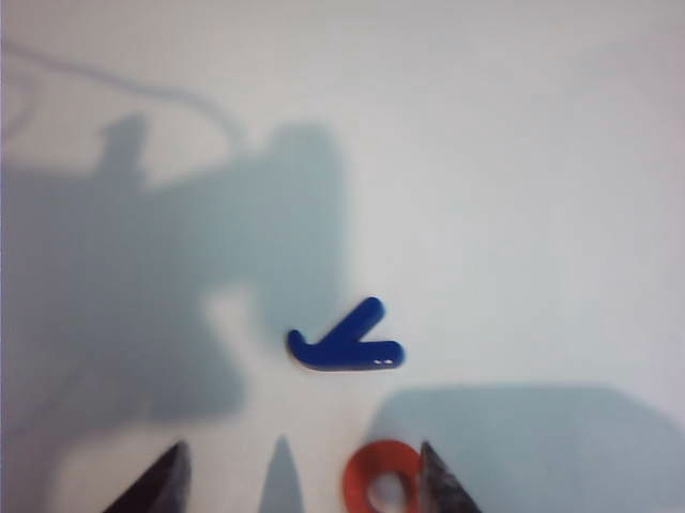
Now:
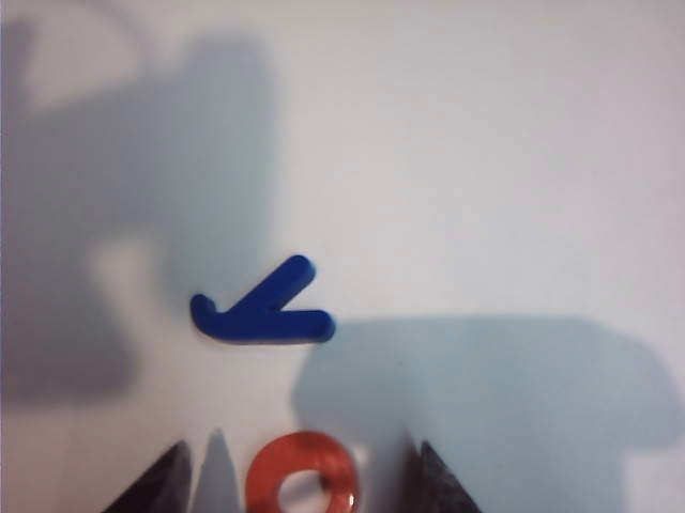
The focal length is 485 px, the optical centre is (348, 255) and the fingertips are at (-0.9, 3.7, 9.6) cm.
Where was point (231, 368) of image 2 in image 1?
[322, 389]
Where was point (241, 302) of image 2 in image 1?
[328, 336]
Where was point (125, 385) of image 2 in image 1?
[234, 406]
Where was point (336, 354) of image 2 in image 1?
[407, 377]
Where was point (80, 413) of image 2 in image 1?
[197, 429]
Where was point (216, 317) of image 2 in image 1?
[308, 348]
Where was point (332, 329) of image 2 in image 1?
[403, 357]
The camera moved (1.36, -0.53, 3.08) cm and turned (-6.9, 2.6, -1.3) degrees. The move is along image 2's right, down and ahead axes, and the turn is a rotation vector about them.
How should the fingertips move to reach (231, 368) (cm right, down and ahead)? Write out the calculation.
Same point in image 1: (322, 389)
Lens distortion: small
Without the rotation = (322, 389) rotated by (6.9, -2.6, 1.3) degrees = (298, 327)
Parallax in x = 298 - 231 = 67 px
Pixels from centre = 298 - 348 = -50 px
Depth = (focal length * move right - pixels from centre * move ahead) / parallax = (485 * 1.36 - (-50) * 3.08) / 67 = (659.6 - (-154)) / 67 = 813.6 / 67 = 12.1 cm
Right of the camera = (x - centre x) * depth / focal length = (231 - 348) * 12.1 / 485 = -2.9 cm
Down from the camera = (y - centre y) * depth / focal length = (368 - 255) * 12.1 / 485 = 2.8 cm
From the fingertips = (right, down, depth) - fingertips = (-2.9, 2.8, 12.1) - (-0.9, 3.7, 9.6) = (-2.0, -0.9, 2.5) cm
Between the fingers? no
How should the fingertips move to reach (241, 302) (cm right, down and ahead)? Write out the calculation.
Same point in image 1: (328, 336)
Lens distortion: small
Without the rotation = (328, 336) rotated by (6.9, -2.6, 1.3) degrees = (305, 276)
Parallax in x = 305 - 241 = 64 px
Pixels from centre = 305 - 348 = -43 px
Depth = (focal length * move right - pixels from centre * move ahead) / parallax = (485 * 1.36 - (-43) * 3.08) / 64 = (659.6 - (-132.44)) / 64 = 792.04 / 64 = 12.4 cm
Right of the camera = (x - centre x) * depth / focal length = (241 - 348) * 12.4 / 485 = -2.7 cm
Down from the camera = (y - centre y) * depth / focal length = (302 - 255) * 12.4 / 485 = 1.2 cm
From the fingertips = (right, down, depth) - fingertips = (-2.7, 1.2, 12.4) - (-0.9, 3.7, 9.6) = (-1.8, -2.5, 2.8) cm
Between the fingers? no
